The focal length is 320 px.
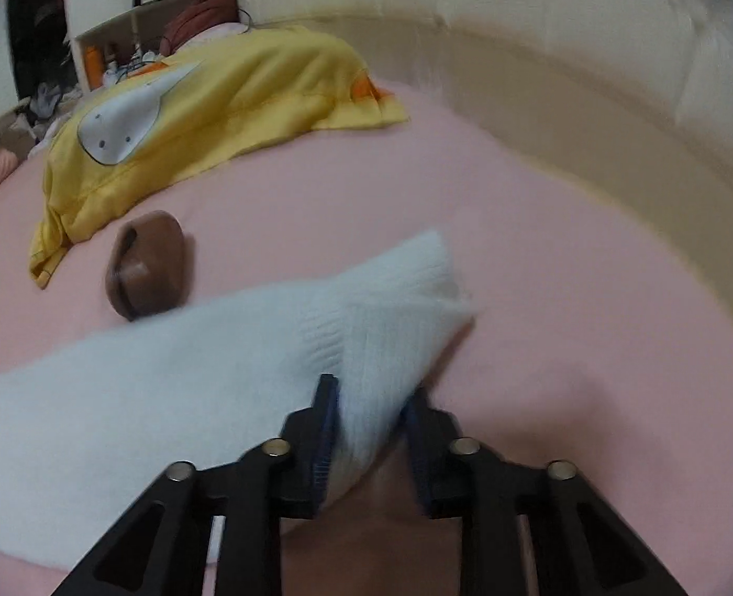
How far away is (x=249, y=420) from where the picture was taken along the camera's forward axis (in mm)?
106

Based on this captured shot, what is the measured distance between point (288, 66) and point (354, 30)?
164 mm

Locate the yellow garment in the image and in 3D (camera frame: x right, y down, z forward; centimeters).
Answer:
[213,96], at (-13.0, -17.3, 21.3)

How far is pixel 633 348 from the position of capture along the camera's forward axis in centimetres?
11.3

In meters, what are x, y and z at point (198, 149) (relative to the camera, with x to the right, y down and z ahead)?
(-0.150, -0.134, 0.239)

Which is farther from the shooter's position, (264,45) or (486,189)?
(264,45)

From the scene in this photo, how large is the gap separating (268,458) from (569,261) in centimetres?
16.5

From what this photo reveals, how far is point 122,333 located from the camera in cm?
13.4

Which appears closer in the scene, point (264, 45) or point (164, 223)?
point (164, 223)

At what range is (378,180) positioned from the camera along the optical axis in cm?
19.6

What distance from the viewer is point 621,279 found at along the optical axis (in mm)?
136

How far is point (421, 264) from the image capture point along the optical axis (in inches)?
5.28

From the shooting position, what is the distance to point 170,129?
0.212 meters

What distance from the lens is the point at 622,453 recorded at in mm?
89

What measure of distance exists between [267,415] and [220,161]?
0.233 m

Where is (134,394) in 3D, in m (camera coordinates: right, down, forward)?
(-0.103, 0.042, 0.111)

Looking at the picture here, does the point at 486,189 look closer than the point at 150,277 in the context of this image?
No

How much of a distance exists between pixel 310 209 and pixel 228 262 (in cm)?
5.7
